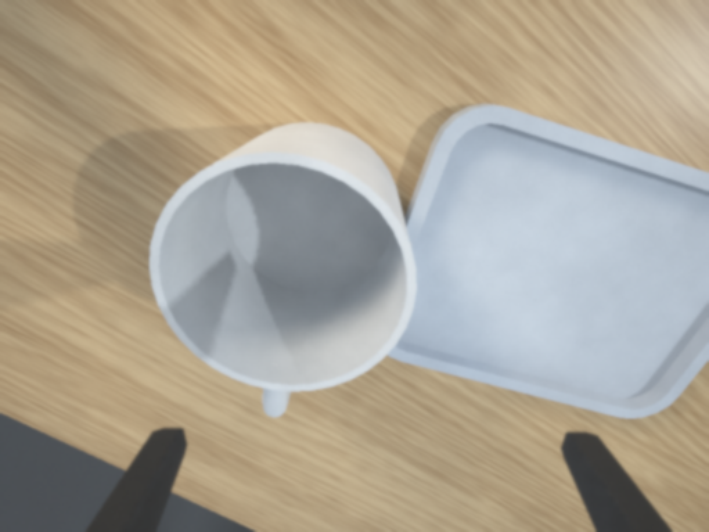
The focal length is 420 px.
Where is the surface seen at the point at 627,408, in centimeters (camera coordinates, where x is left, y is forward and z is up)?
(-15.5, 23.8, -8.1)

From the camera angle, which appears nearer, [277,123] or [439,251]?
[277,123]

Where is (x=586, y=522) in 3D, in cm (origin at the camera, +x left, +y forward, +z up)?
(-16.5, 29.7, -18.2)

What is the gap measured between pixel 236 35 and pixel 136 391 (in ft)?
0.687

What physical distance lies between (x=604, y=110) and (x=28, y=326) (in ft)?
1.040

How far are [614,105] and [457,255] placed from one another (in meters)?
0.093

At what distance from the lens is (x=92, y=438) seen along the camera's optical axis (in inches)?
10.83

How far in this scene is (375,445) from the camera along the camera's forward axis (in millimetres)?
271

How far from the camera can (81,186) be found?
20.3 centimetres

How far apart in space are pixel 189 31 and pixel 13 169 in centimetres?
11.1

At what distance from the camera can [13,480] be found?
1.282m

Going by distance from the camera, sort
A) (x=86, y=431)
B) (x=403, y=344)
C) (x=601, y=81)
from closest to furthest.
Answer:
(x=601, y=81), (x=403, y=344), (x=86, y=431)

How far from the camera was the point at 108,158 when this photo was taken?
0.647 feet

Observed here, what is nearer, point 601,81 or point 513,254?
point 601,81

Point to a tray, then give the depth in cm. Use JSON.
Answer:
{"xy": [558, 263], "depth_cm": 21.1}

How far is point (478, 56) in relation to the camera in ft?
0.574

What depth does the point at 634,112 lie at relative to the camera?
7.19 inches

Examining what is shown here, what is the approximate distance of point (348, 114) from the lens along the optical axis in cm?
18.6

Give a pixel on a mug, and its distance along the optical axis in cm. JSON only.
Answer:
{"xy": [287, 262], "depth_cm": 21.3}
